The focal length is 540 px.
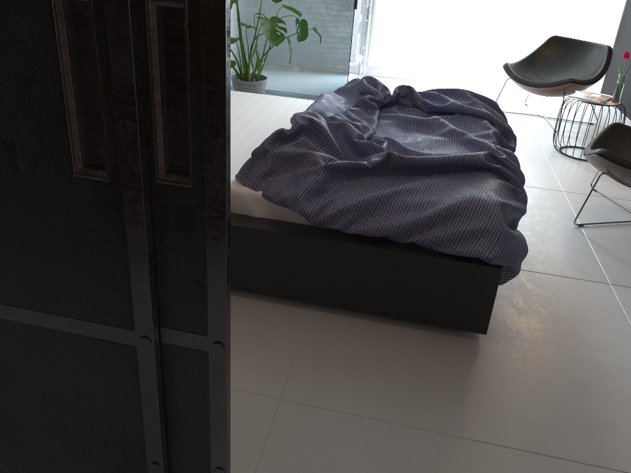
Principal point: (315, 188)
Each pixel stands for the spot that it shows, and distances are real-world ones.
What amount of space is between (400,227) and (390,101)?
4.03 ft

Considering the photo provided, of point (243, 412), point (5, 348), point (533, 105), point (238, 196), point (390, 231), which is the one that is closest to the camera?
point (5, 348)

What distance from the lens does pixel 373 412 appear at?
1744 millimetres

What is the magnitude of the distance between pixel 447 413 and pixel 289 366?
1.80 ft

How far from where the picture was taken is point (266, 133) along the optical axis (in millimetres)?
2820

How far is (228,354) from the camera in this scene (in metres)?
0.98

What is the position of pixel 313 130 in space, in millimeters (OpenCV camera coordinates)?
(-7, -247, 2325)

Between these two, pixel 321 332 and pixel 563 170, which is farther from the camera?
pixel 563 170

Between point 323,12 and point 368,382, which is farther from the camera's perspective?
point 323,12

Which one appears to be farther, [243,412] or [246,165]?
[246,165]

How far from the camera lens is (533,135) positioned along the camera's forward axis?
4.53 meters

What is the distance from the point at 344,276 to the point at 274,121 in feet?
3.92

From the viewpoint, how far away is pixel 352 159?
2.43 m

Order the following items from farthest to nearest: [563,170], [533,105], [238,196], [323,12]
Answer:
[533,105] > [323,12] > [563,170] > [238,196]

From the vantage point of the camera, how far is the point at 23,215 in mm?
911

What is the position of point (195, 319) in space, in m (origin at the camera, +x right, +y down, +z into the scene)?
(-0.21, 0.23, 0.95)

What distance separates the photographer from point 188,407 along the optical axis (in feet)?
3.43

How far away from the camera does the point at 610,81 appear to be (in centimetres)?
542

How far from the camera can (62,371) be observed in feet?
3.43

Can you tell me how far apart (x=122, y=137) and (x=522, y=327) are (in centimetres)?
189

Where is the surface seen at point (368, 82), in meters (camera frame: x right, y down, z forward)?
(0.31, -0.61, 3.14)

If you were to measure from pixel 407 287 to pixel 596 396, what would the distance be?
732 mm

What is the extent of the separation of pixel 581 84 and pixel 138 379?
4.50 m
